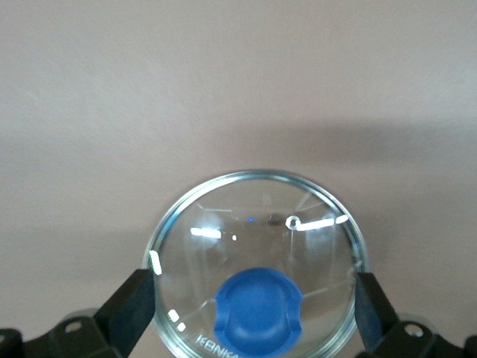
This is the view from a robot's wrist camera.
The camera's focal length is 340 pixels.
the lid from gripper fingertips: 4 inches.
